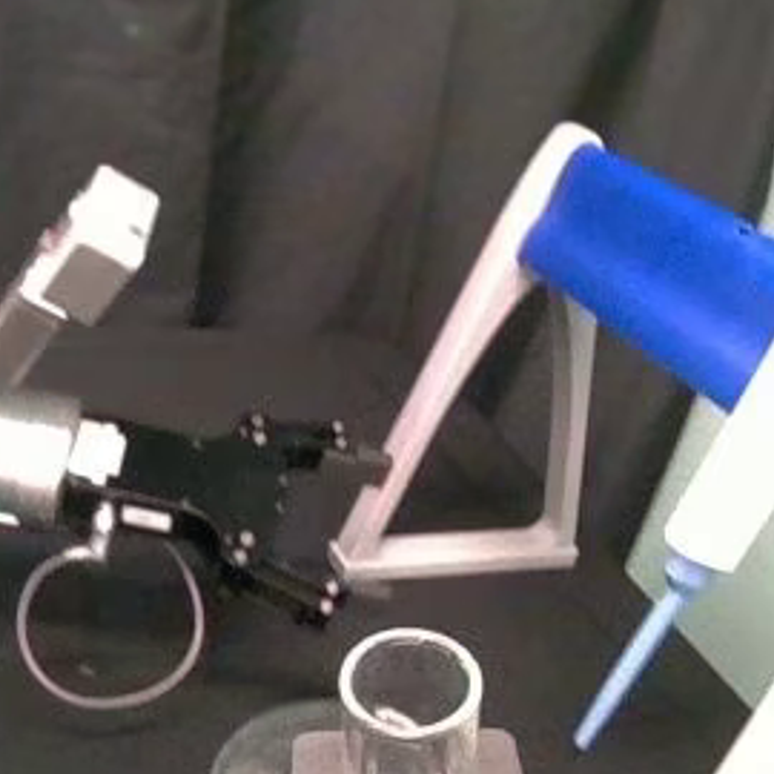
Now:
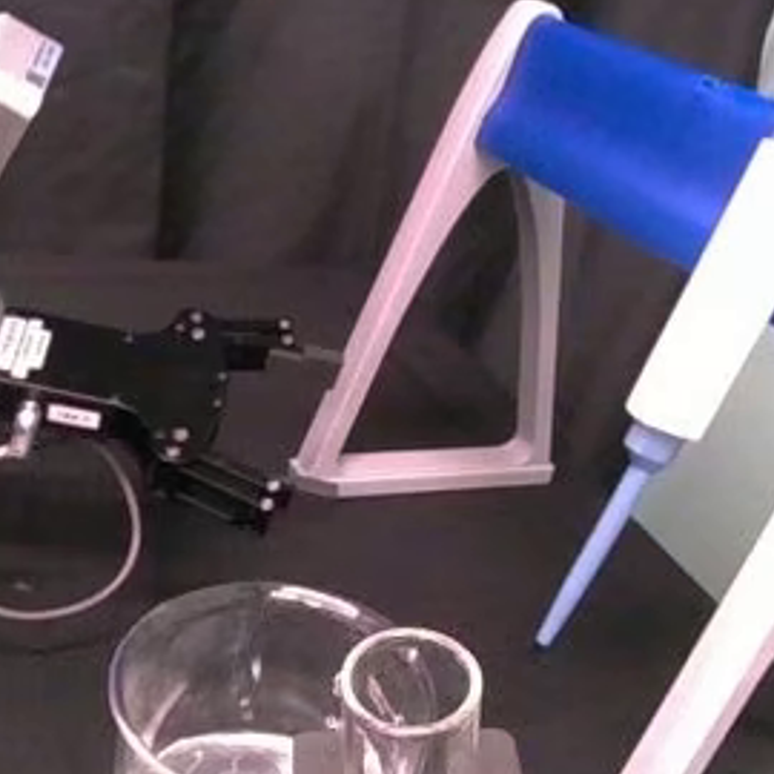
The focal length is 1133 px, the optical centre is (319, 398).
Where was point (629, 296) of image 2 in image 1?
[645, 369]
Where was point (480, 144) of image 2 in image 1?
[522, 260]
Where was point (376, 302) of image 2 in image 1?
[420, 397]
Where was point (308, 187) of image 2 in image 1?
[340, 261]
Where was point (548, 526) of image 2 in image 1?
[574, 610]
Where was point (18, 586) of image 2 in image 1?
[83, 670]
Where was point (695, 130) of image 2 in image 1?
[731, 277]
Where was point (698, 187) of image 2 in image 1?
[732, 330]
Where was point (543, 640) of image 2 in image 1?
[584, 739]
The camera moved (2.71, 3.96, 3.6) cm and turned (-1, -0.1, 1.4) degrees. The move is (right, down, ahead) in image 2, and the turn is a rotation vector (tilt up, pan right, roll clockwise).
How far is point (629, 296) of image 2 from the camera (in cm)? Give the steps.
Match in image 1: (645, 369)
Lens distortion: small
With the camera's turn undone = (645, 369) rotated by (1, 0.1, -1.4) degrees = (646, 341)
Shift in y = 341 - 296 = 45 px
Pixels from centre = 341 - 398 = -57 px
Depth = (focal length * move down - pixels from centre * move ahead) / shift = (1133 * 3.96 - (-57) * 3.6) / 45 = (4486.68 - (-205.2)) / 45 = 4691.88 / 45 = 104.3 cm
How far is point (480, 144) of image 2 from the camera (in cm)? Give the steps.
Match in image 1: (522, 260)
Lens distortion: small
With the camera's turn undone = (522, 260) rotated by (1, 0.1, -1.4) degrees = (521, 235)
Shift in y = 235 - 144 = 91 px
Pixels from centre = 235 - 398 = -163 px
Depth = (focal length * move down - pixels from centre * move ahead) / shift = (1133 * 3.96 - (-163) * 3.6) / 91 = (4486.68 - (-586.8)) / 91 = 5073.48 / 91 = 55.8 cm
